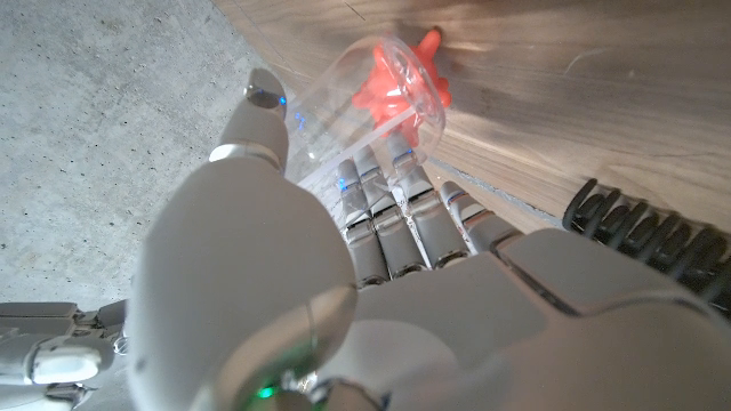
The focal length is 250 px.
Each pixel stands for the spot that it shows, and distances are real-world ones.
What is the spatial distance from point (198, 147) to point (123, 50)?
230 millimetres

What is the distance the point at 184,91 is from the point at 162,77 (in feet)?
0.156

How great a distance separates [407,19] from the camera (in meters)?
0.166

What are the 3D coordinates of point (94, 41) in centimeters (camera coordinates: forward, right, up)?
(53.2, -55.5, 32.8)

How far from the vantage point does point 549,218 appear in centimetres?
23.3

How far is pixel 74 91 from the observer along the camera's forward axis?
21.53 inches

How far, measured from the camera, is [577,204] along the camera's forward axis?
15.6 centimetres

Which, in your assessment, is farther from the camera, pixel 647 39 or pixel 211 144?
pixel 211 144

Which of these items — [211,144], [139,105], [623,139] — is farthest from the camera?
[211,144]

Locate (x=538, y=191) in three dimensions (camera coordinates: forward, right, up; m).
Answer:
(0.212, 0.149, 0.016)

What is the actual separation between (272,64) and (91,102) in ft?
1.316

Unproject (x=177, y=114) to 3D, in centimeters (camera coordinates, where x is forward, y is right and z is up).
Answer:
(65.4, -46.9, 23.1)

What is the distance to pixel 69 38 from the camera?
51.3 cm

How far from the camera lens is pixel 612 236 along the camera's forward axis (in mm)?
143

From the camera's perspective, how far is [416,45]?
7.05 inches

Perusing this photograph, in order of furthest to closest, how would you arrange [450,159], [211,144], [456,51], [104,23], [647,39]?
[211,144], [104,23], [450,159], [456,51], [647,39]

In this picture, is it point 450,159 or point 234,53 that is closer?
point 450,159

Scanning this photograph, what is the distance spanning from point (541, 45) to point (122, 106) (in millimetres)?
813

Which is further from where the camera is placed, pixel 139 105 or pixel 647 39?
pixel 139 105

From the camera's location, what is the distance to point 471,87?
172mm

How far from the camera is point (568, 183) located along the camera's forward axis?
0.177 m

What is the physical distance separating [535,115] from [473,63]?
0.047 meters

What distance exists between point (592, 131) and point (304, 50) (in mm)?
364
